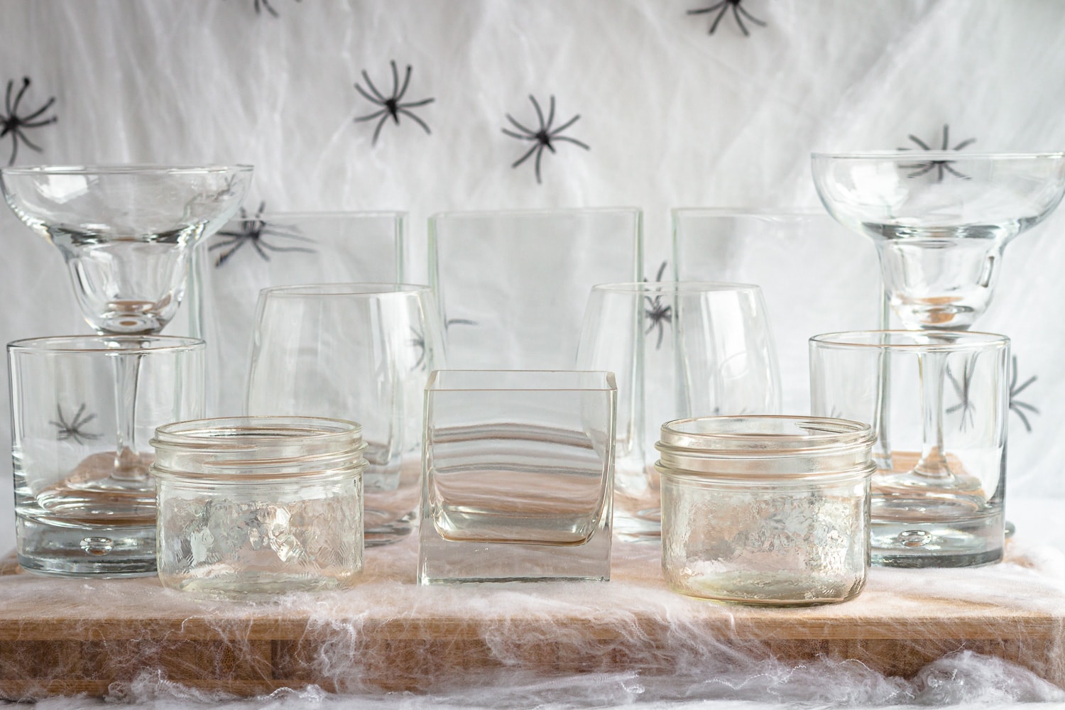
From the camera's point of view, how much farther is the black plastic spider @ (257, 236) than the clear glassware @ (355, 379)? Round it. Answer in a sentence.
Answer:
With the clear glassware @ (355, 379) set to zero depth, the black plastic spider @ (257, 236) sits at 16 centimeters.
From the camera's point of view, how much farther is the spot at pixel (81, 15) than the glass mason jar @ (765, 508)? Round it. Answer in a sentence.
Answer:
With the glass mason jar @ (765, 508) set to zero depth, the spot at pixel (81, 15) sits at 30 centimeters.
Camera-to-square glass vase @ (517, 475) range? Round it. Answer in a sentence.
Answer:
Looking through the camera, the square glass vase @ (517, 475) is about 71 centimeters away.
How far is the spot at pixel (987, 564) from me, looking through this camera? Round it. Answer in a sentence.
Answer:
Measured from the camera, the spot at pixel (987, 564) is 75 centimeters away.
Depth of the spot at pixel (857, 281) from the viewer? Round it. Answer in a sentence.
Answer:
The image puts the spot at pixel (857, 281) at a depth of 87 centimeters.
